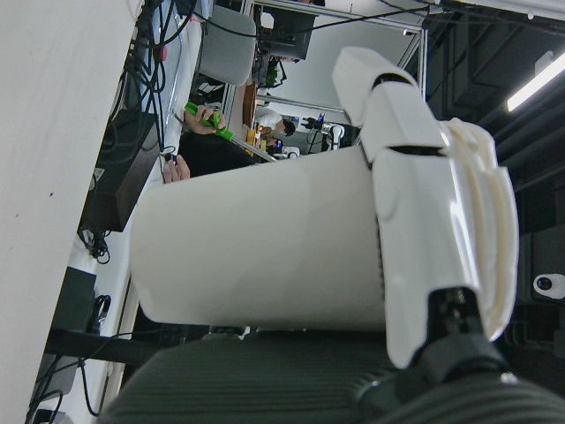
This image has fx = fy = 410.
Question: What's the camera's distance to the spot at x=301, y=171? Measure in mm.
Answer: 105 mm

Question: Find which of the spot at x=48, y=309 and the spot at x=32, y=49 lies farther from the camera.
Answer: the spot at x=48, y=309

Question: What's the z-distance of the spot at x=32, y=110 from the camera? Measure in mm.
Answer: 353 mm

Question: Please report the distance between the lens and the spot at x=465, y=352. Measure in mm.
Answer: 65 mm

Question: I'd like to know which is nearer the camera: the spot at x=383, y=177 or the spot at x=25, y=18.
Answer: the spot at x=383, y=177

